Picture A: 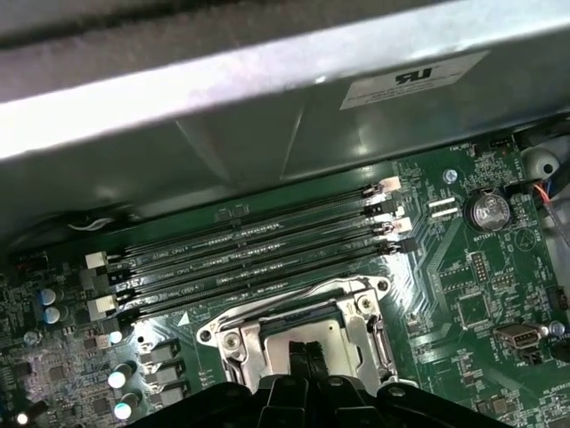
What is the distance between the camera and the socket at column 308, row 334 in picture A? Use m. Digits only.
0.174
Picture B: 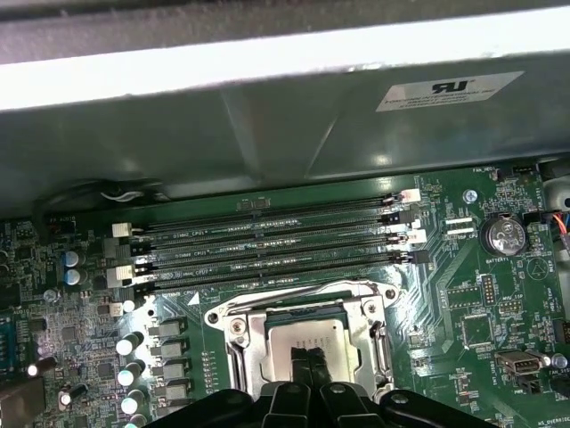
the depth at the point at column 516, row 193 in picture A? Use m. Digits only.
0.192
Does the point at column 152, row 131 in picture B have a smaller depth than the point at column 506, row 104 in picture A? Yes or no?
yes
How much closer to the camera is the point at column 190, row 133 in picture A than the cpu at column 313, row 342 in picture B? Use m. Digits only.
0.095
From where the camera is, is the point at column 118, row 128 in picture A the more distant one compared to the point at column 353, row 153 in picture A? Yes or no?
no
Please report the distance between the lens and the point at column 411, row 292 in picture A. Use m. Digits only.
0.186
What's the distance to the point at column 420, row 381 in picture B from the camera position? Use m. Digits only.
0.186
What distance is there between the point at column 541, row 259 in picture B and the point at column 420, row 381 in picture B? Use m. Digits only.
0.095
